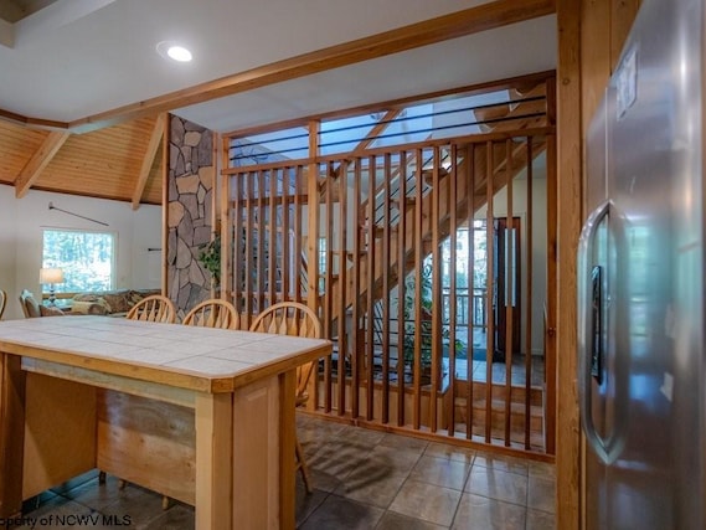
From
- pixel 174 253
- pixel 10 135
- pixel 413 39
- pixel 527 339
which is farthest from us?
pixel 10 135

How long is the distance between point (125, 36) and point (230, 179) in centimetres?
169

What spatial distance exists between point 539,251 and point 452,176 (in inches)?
138

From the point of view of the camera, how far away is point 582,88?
5.23 feet

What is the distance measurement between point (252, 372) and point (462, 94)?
264 centimetres

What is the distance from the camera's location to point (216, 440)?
130cm

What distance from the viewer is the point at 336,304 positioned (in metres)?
3.53

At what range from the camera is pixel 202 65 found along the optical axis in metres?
2.60

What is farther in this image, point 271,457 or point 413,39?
point 413,39

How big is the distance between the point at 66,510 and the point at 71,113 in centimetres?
312

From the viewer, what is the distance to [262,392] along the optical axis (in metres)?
1.47

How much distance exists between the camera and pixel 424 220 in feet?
9.85

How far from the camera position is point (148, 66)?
264 cm

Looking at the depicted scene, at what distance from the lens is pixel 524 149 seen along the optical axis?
2808 millimetres

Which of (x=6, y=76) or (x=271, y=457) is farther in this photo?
(x=6, y=76)

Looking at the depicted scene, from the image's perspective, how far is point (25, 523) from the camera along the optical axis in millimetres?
1934

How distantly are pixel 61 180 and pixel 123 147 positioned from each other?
55.2 inches

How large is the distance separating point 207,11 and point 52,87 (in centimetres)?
175

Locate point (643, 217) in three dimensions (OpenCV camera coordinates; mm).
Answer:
(558, -90, 728)

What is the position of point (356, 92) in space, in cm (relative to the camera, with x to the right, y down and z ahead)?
(3, -136, 308)

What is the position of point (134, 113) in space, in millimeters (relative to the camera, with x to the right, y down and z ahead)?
(-1827, -1270, 3349)

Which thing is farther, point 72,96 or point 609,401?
point 72,96

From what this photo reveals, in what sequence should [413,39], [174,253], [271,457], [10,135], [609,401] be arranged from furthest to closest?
1. [10,135]
2. [174,253]
3. [413,39]
4. [271,457]
5. [609,401]
